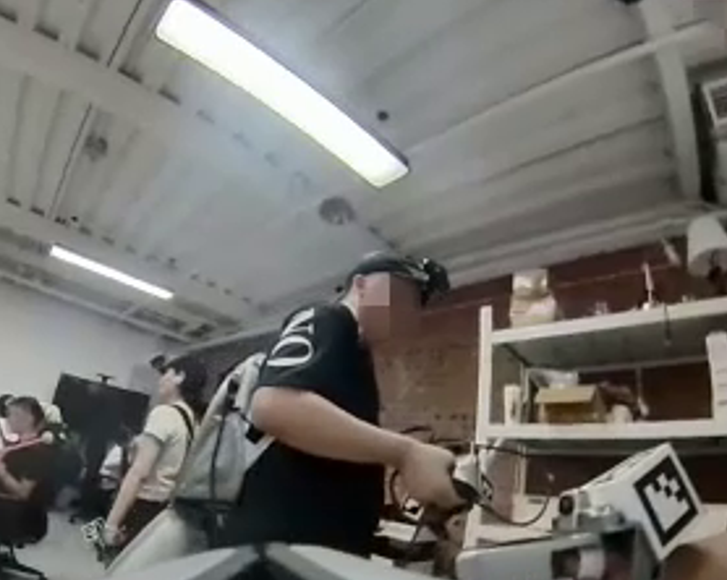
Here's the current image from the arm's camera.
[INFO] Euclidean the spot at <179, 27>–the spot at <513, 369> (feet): 7.2
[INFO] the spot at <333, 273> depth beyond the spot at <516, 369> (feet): 4.7
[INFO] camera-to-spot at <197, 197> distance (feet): 8.8
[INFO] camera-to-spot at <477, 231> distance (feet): 9.4
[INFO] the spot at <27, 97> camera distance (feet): 5.6
